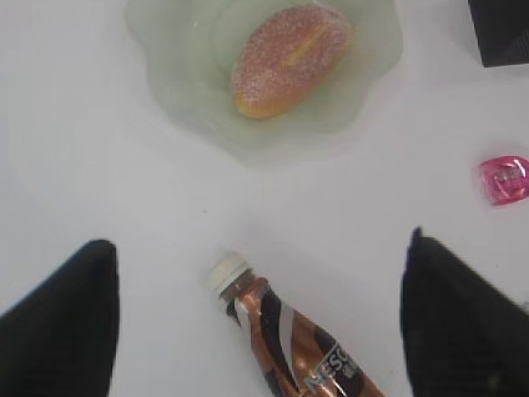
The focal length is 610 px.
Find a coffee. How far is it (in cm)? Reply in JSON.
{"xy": [311, 366], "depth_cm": 40.9}
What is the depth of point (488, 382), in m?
0.08
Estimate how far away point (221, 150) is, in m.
0.51
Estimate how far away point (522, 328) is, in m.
0.09
